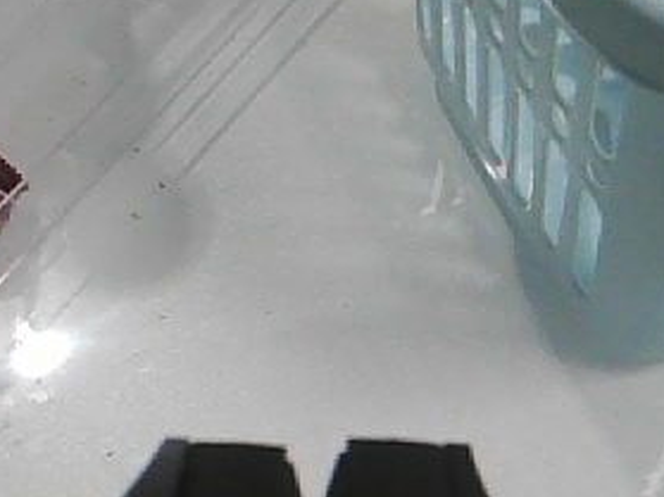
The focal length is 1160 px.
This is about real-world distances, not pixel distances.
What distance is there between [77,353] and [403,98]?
15.6 cm

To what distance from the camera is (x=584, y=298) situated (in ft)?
1.197

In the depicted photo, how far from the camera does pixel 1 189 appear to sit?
404 millimetres

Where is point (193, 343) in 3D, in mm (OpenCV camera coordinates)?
(-47, 32, 392)

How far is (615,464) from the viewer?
366mm

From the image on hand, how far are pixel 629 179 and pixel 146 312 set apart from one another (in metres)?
0.176

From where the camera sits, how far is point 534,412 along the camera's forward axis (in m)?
0.375

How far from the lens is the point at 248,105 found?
0.446 m

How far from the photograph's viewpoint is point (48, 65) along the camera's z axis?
1.508 ft

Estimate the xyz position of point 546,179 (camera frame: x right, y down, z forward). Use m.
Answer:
(0.065, -0.021, 0.354)

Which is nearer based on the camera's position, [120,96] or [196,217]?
[196,217]

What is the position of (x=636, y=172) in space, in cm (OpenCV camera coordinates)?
(7.6, -1.9, 29.2)

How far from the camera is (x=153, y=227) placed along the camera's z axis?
16.43 inches

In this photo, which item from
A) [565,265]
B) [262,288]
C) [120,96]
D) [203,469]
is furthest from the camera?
[120,96]

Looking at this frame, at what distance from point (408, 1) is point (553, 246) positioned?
14.4 centimetres

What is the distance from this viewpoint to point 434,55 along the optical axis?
1.393 feet

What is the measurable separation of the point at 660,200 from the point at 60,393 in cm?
20.2

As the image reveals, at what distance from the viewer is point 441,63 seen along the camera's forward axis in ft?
1.379

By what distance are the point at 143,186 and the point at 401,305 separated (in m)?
0.106

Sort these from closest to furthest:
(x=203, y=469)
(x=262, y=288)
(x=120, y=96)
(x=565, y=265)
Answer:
(x=203, y=469), (x=565, y=265), (x=262, y=288), (x=120, y=96)

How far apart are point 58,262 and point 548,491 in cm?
18.4

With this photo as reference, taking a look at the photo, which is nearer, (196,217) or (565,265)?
(565,265)

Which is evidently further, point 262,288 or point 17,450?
point 262,288
